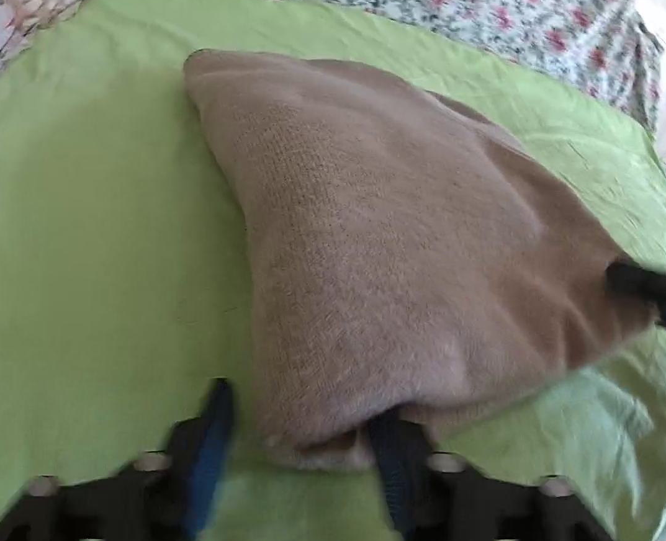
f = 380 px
> Could you check which is nearer to the camera, the point at (x=276, y=387) or the point at (x=231, y=353)?
point at (x=276, y=387)
> The point at (x=306, y=417) vs the point at (x=211, y=39), which is nearer the lens?
point at (x=306, y=417)
> Find the distance between the point at (x=82, y=402) and the camera. Measure in inches.
4.6
> Can you measure the point at (x=231, y=353) to the point at (x=276, y=387)? Measure in inches.
2.1
> What's the distance from my viewpoint to the point at (x=77, y=473)? Measure in inches.
3.8
